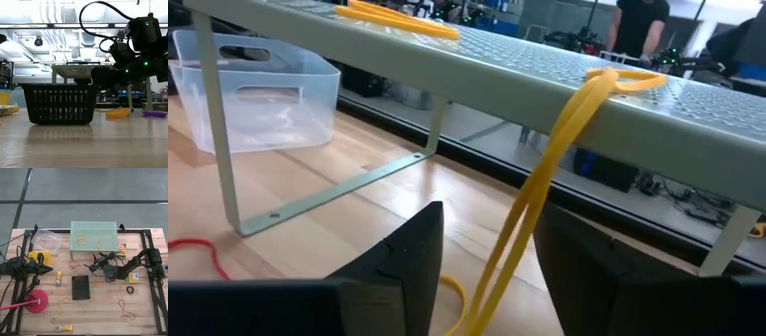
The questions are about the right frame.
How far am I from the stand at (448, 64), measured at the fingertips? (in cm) 5 centimetres
